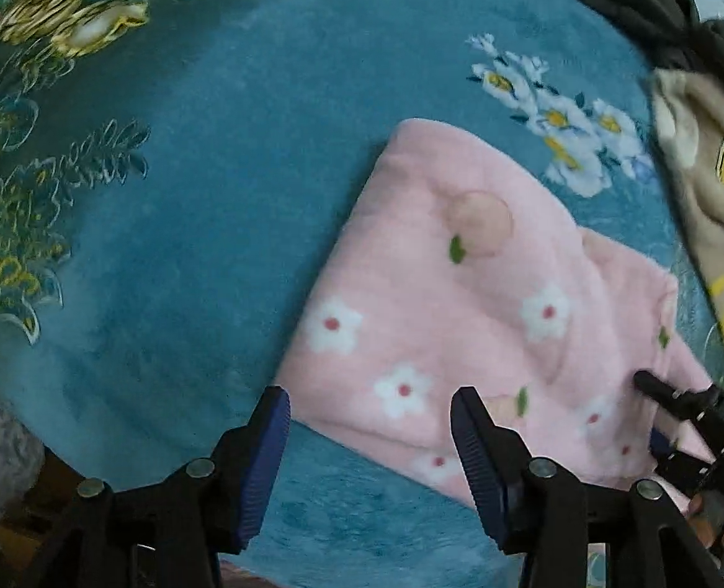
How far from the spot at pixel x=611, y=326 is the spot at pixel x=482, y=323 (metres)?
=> About 0.112 metres.
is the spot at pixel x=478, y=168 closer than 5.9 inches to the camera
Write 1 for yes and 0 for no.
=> 0
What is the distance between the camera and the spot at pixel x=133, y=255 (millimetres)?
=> About 237 millimetres.
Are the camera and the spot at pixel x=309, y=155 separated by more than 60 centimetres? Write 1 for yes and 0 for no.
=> 0
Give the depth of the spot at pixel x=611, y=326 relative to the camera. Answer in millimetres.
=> About 241 millimetres.
